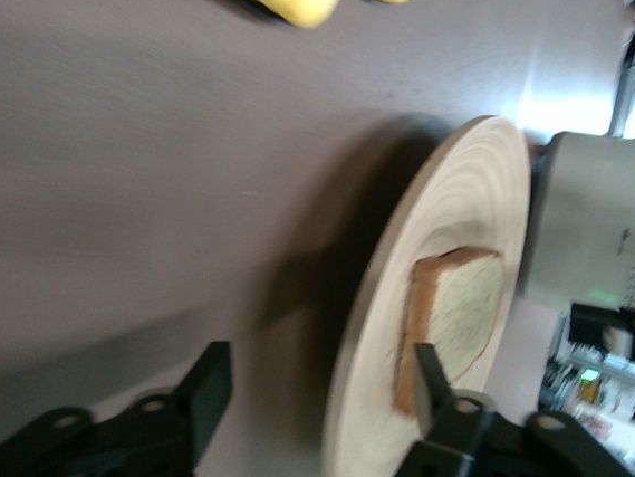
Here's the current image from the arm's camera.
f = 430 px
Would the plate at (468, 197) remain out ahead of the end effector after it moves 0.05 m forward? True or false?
True
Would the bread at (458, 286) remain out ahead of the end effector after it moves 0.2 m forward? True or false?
False
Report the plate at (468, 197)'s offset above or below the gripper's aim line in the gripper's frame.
Up 0.063 m
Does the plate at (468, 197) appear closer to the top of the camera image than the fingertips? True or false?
True
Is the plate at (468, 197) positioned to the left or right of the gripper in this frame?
Right
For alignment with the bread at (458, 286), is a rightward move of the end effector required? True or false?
True
